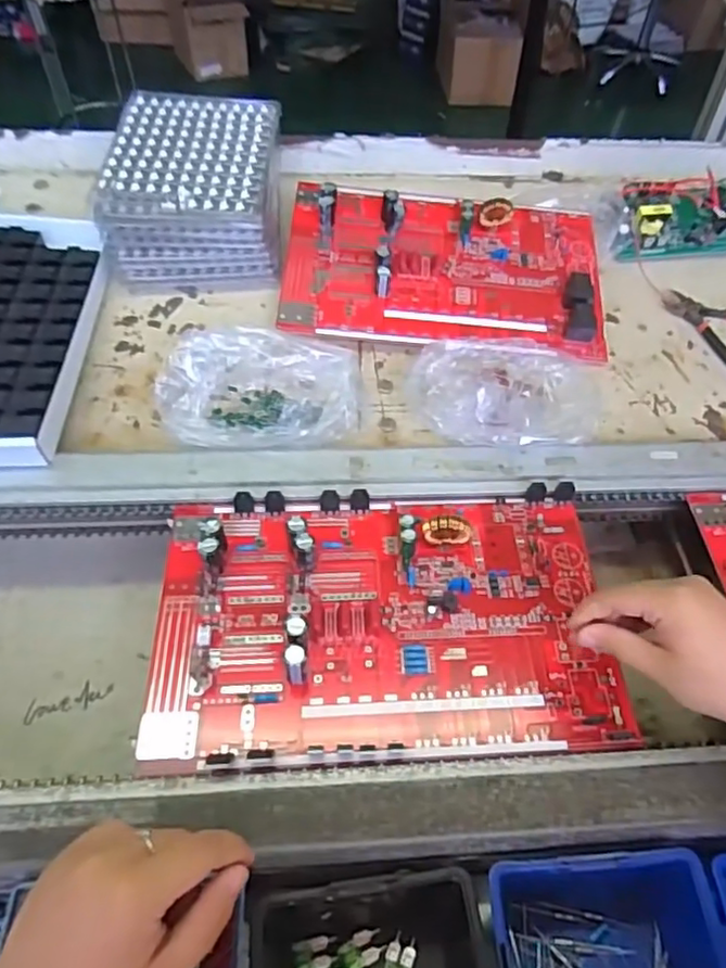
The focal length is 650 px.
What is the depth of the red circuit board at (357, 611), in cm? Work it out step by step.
Edge pixels: (138, 723), (630, 698)
Actual span ≈ 34.6 cm
Span in the image = √((630 - 138)² + (723 - 698)²) = 493 px
Distance = focal length · actual span / span in the image = 650 · 34.6 / 493 = 45.6 cm
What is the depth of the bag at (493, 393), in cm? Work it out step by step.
Edge pixels: (408, 391), (600, 398)
Actual span ≈ 16.8 cm
Span in the image = √((600 - 408)² + (398 - 391)²) = 192 px
Distance = focal length · actual span / span in the image = 650 · 16.8 / 192 = 56.9 cm
